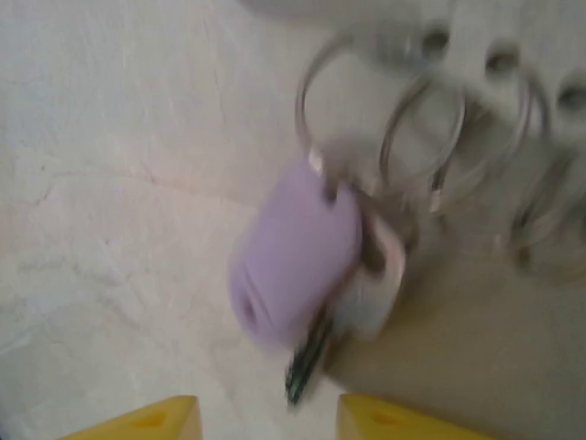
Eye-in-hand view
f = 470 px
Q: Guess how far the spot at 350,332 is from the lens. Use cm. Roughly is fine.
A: ~9 cm
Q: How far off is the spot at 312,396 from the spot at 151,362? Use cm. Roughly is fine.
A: ~7 cm
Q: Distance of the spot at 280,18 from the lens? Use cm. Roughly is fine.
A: ~9 cm
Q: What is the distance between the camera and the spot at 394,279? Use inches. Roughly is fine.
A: ~3 in
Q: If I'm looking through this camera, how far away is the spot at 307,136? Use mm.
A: ~85 mm
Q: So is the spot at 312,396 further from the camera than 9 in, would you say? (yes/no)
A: No
